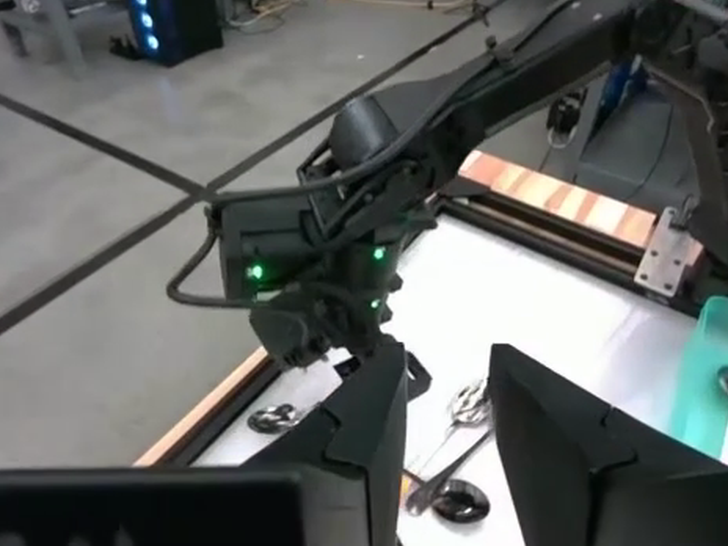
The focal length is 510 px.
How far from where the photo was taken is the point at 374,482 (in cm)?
6.3

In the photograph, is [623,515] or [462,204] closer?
[623,515]

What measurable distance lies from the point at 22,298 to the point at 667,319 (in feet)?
6.420

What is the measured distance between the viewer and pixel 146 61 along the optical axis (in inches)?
124.56

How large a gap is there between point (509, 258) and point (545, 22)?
38.5 cm

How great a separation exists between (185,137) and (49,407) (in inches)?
57.86

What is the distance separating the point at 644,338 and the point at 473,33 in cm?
341.2

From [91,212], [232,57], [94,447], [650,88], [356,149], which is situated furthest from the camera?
[232,57]

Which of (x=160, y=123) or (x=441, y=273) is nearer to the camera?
(x=441, y=273)

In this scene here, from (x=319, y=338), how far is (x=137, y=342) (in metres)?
1.469

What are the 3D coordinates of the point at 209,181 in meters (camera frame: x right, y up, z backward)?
(-0.671, 0.402, -2.281)

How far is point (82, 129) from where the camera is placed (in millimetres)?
2609

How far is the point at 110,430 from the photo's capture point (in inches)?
57.24

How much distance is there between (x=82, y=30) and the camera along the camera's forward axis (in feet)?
10.989

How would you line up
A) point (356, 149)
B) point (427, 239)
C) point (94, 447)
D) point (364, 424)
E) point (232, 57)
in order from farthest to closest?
point (232, 57) > point (94, 447) > point (427, 239) > point (356, 149) > point (364, 424)

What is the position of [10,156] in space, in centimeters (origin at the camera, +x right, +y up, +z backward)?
(-161.8, 53.6, -244.2)

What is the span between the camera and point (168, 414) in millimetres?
1483

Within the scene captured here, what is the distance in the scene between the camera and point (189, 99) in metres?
2.824

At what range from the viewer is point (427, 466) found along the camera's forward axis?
0.468 meters

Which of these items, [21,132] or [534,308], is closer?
[534,308]

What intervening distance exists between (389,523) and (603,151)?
2.348m

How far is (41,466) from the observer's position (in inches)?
54.71

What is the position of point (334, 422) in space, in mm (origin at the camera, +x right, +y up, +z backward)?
(-4, -21, -70)
